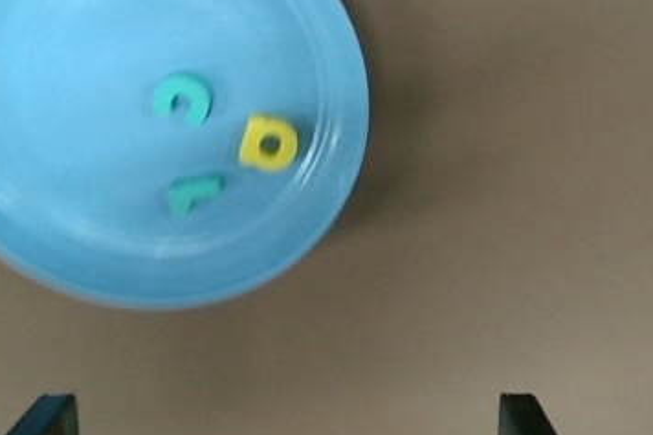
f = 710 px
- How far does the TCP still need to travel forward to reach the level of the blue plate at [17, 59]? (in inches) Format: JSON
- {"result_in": 6.1}
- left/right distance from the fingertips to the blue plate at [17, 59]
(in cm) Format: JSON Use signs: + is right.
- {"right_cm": -13.0}
